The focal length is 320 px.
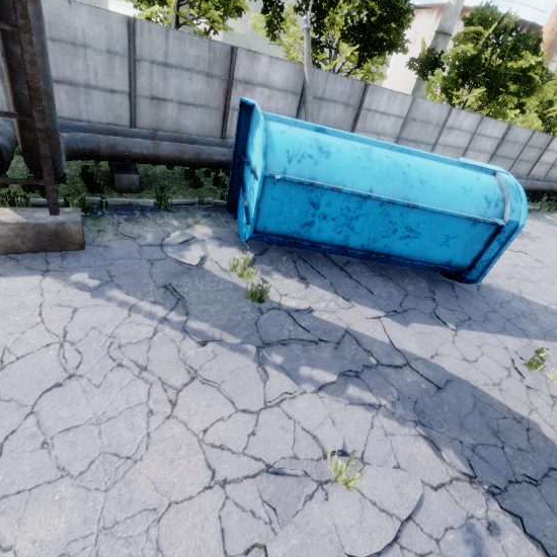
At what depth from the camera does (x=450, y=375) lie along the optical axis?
17.7 ft

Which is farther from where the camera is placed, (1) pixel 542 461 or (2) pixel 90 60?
(2) pixel 90 60

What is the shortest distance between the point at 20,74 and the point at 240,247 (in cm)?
450

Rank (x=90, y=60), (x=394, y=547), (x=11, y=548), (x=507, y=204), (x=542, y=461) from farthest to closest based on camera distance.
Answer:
(x=90, y=60) > (x=507, y=204) > (x=542, y=461) > (x=394, y=547) > (x=11, y=548)

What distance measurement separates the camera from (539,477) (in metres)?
4.16

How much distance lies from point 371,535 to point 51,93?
24.5ft

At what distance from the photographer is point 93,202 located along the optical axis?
756 cm

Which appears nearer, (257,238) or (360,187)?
(360,187)

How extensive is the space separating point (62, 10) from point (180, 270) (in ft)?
24.5

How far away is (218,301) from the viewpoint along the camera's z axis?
18.7 ft

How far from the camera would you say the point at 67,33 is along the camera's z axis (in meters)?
8.26

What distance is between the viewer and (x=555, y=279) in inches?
391

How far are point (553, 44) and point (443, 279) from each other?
86.5 meters

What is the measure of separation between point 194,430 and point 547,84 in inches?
1231

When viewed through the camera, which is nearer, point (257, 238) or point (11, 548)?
point (11, 548)

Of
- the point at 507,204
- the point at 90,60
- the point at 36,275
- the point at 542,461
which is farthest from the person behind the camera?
the point at 90,60

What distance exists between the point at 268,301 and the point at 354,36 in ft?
55.5

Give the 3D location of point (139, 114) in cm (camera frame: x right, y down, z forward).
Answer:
(-427, -507, 1005)

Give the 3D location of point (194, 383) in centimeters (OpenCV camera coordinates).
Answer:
(-108, 136, 437)

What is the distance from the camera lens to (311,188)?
608cm

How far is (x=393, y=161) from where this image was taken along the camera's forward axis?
634cm

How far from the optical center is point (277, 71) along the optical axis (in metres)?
11.0

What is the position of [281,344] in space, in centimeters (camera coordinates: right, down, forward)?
(6, 105, 523)
